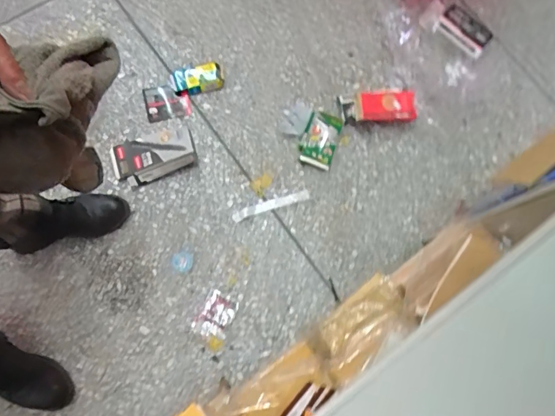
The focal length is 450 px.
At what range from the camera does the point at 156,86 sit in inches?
43.34

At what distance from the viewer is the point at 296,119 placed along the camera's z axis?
44.46 inches

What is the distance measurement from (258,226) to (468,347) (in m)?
0.643

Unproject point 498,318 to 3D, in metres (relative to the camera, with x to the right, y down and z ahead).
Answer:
(0.219, 0.109, 0.445)

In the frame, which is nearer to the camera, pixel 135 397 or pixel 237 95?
pixel 135 397

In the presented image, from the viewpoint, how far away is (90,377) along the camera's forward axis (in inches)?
37.02

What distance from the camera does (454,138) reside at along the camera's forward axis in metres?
1.130

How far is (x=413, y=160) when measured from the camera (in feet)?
3.693

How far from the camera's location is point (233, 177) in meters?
1.070

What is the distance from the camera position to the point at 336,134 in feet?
3.624

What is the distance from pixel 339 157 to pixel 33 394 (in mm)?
820

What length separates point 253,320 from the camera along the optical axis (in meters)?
0.996

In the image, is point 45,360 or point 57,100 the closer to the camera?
point 57,100

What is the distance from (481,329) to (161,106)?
86.8 centimetres

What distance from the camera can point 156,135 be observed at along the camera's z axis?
3.455 feet

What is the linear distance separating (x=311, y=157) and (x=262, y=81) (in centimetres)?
24.1

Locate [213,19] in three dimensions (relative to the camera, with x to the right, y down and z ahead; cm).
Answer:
(-16.6, -48.8, 115.3)

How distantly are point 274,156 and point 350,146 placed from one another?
193 mm

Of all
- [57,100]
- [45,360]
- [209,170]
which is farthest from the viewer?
[209,170]

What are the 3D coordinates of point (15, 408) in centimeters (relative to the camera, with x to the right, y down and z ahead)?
(-53.7, 41.2, 91.1)

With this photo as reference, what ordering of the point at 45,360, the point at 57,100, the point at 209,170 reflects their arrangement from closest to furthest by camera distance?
the point at 57,100, the point at 45,360, the point at 209,170

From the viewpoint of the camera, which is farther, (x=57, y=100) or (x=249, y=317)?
(x=249, y=317)

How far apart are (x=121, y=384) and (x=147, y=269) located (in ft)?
0.801
